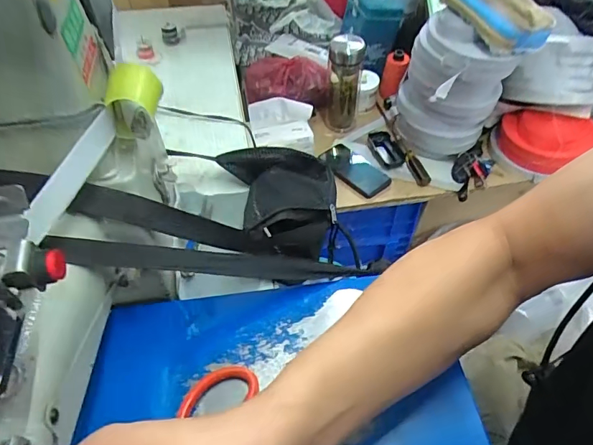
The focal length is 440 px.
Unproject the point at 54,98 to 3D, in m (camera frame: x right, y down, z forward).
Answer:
(-0.170, -0.087, 0.311)

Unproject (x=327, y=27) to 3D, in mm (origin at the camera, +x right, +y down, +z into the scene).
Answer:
(90, -563, 1274)

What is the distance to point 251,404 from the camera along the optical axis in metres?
0.26

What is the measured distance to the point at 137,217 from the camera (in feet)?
1.21

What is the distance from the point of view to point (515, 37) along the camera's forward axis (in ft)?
2.56

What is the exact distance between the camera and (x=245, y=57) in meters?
1.29

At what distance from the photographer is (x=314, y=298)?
43.1 centimetres

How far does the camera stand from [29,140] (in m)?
0.32

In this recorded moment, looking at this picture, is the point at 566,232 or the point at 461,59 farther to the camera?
the point at 461,59

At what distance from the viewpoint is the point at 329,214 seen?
1.709 feet

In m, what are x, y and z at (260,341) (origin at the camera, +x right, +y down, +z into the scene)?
(-0.033, 0.109, 0.407)

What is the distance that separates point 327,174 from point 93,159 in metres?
0.30

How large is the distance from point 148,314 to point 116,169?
0.15 metres

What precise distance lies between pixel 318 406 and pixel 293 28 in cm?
125.1

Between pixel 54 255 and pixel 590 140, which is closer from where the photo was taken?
pixel 54 255

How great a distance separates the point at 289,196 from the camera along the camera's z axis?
53.7 centimetres

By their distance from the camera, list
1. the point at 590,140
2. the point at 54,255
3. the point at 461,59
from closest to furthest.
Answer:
1. the point at 54,255
2. the point at 461,59
3. the point at 590,140

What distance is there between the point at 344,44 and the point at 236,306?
2.398 ft

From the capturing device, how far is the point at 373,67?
1109mm

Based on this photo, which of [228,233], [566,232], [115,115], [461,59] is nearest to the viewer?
[566,232]

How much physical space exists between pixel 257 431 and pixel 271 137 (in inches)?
31.04

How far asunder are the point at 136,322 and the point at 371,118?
0.86 meters

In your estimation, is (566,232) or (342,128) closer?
(566,232)
